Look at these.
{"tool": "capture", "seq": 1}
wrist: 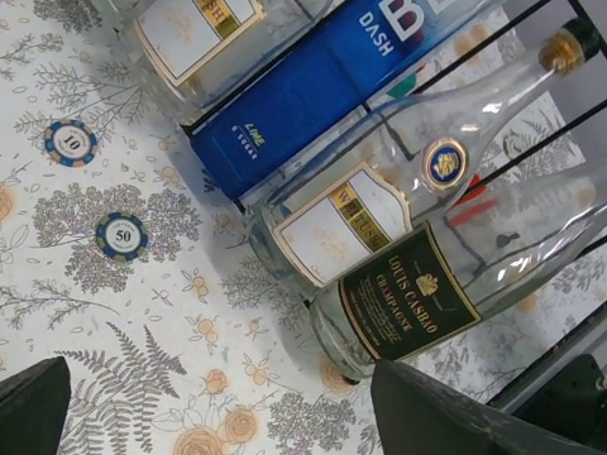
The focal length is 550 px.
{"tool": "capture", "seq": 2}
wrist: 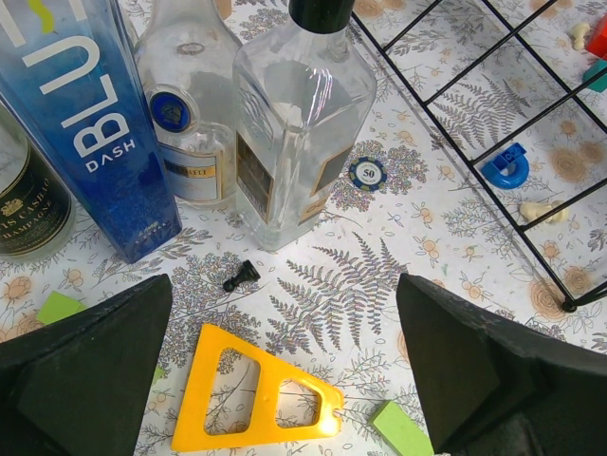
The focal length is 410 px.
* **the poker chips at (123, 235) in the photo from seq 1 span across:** 0.039 m.
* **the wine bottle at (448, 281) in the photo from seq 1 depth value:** 0.362 m.
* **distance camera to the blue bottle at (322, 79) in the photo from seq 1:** 0.382 m.
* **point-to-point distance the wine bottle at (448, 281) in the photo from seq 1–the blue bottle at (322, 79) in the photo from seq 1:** 0.166 m.
